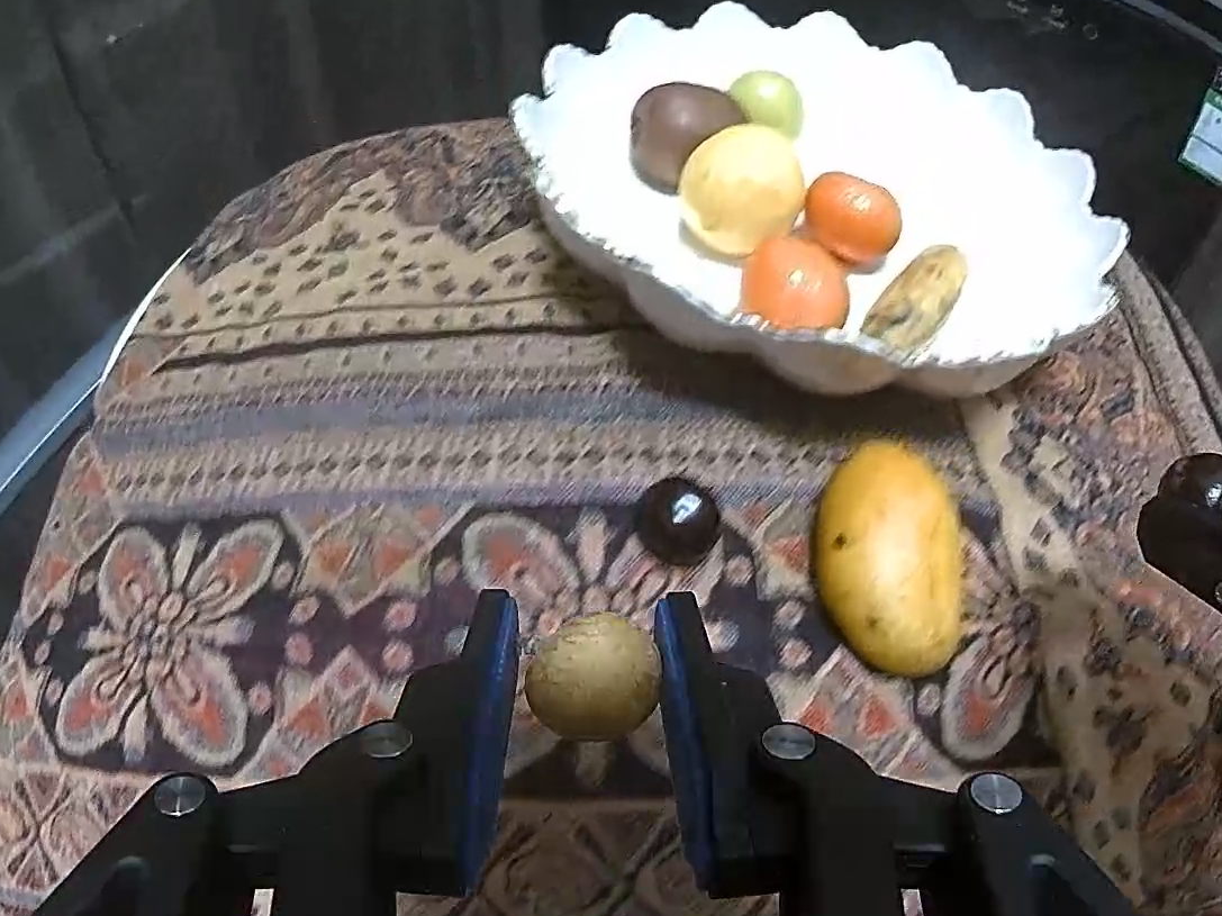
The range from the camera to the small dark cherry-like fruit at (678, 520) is 21 cm.
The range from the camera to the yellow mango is 19 cm.
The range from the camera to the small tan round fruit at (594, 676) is 11 cm.
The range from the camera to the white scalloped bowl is 29 cm.
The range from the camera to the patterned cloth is 27 cm.
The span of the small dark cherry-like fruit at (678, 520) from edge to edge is 3 cm.
